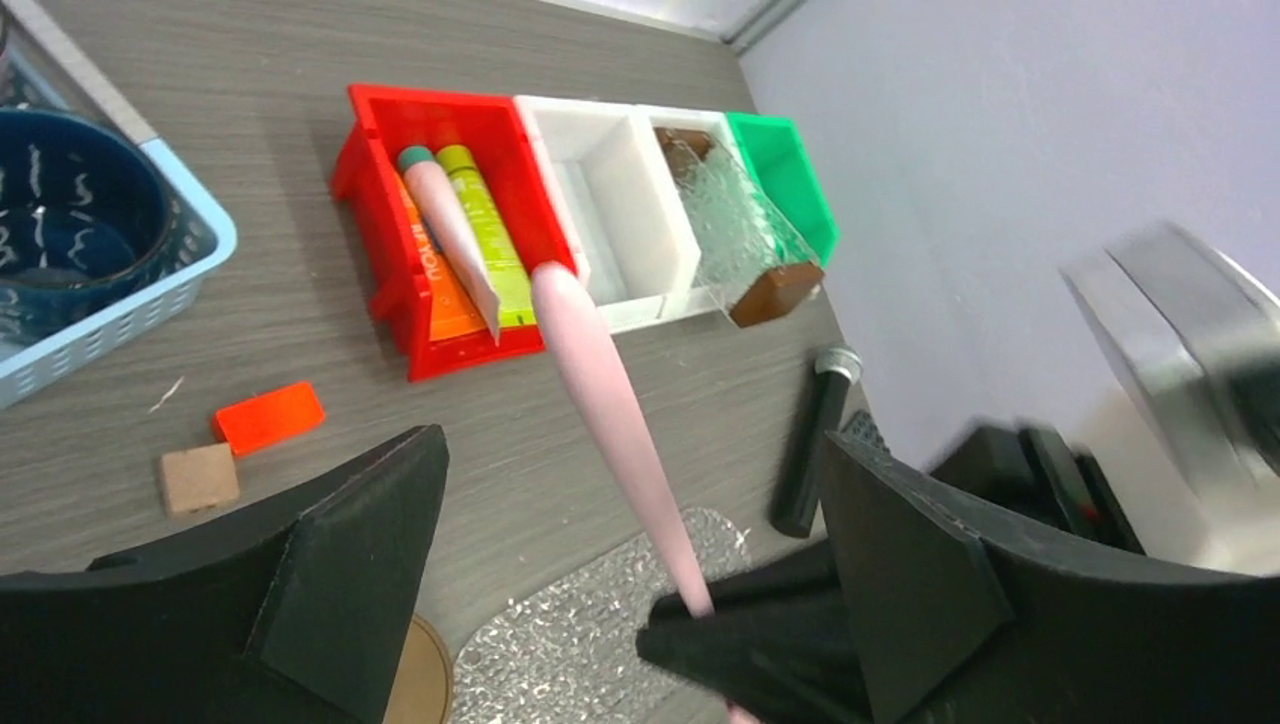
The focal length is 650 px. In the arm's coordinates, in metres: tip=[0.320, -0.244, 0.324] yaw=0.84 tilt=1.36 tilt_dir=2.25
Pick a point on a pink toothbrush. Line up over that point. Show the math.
Pink toothbrush: at (571, 323)
Going straight down, the gripper lands at: (301, 576)
Gap right in the picture ~ -0.016 m, ignoring height (the point only appears right of the landing spot because of the viewpoint)
Gap up in the picture ~ 0.026 m
Picture right, in the arm's axes = (cos(yaw), sin(yaw)) = (cos(0.84), sin(0.84)) = (0.667, 0.745)
Picture up, in the arm's axes = (-sin(yaw), cos(yaw)) = (-0.745, 0.667)
Move = gap right * picture right + gap up * picture up = -0.016 * (0.667, 0.745) + 0.026 * (-0.745, 0.667) = (-0.030, 0.005) m
Target = tip + move = (0.320, -0.244) + (-0.030, 0.005) = (0.290, -0.239) m
Distance to move = sqrt((-0.030)**2 + 0.005**2) = 0.030 m
Already lined up (within 0.02 m)? 0.030 >= 0.02, so no
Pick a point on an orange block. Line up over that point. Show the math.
Orange block: at (281, 414)
Going straight down, the gripper lands at: (301, 576)
Gap right in the picture ~ -0.034 m
Gap up in the picture ~ 0.083 m
Picture right, in the arm's axes = (cos(yaw), sin(yaw)) = (cos(0.84), sin(0.84)) = (0.667, 0.745)
Picture up, in the arm's axes = (-sin(yaw), cos(yaw)) = (-0.745, 0.667)
Move = gap right * picture right + gap up * picture up = -0.034 * (0.667, 0.745) + 0.083 * (-0.745, 0.667) = (-0.085, 0.030) m
Target = tip + move = (0.320, -0.244) + (-0.085, 0.030) = (0.235, -0.214) m
Distance to move = sqrt((-0.085)**2 + 0.030**2) = 0.090 m
Already lined up (within 0.02 m)? 0.090 >= 0.02, so no
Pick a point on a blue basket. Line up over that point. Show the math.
Blue basket: at (41, 362)
Going straight down, the gripper lands at: (301, 576)
Gap right in the picture ~ -0.133 m
Gap up in the picture ~ 0.072 m
Picture right, in the arm's axes = (cos(yaw), sin(yaw)) = (cos(0.84), sin(0.84)) = (0.667, 0.745)
Picture up, in the arm's axes = (-sin(yaw), cos(yaw)) = (-0.745, 0.667)
Move = gap right * picture right + gap up * picture up = -0.133 * (0.667, 0.745) + 0.072 * (-0.745, 0.667) = (-0.142, -0.051) m
Target = tip + move = (0.320, -0.244) + (-0.142, -0.051) = (0.178, -0.295) m
Distance to move = sqrt((-0.142)**2 + (-0.051)**2) = 0.151 m
Already lined up (within 0.02 m)? 0.151 >= 0.02, so no
